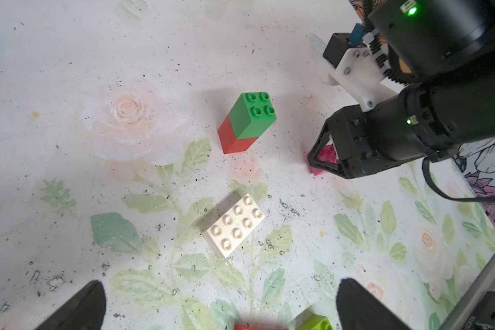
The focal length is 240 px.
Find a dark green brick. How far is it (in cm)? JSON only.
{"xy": [252, 113], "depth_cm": 24.1}
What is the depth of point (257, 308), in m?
0.247
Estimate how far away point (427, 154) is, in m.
0.210
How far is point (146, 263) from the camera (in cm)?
22.7
